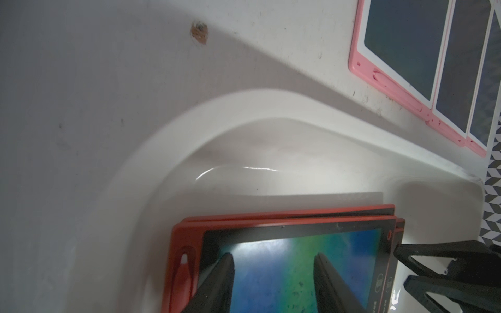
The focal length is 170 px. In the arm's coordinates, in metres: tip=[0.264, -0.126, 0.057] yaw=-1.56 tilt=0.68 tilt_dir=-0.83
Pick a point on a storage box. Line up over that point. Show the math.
Storage box: at (244, 168)
Going straight down, the gripper lands at: (247, 249)
Gap right in the image ≈ 0.006 m
Gap up in the image ≈ 0.047 m
Image right, in the arm's axes = (cos(yaw), sin(yaw)) = (cos(-1.56), sin(-1.56)) = (0.011, -1.000)
Image up, in the arm's axes = (-sin(yaw), cos(yaw)) = (1.000, 0.011)
Move = gap right · image right + gap up · image up = 0.006 · (0.011, -1.000) + 0.047 · (1.000, 0.011) = (0.047, -0.005) m
Target = tip + move = (0.264, -0.126) + (0.047, -0.005) = (0.311, -0.131) m
Distance to move = √(0.047² + (-0.005)²) = 0.047 m
Lined up before the move (within 0.02 m)? 0.047 ≥ 0.02, so no
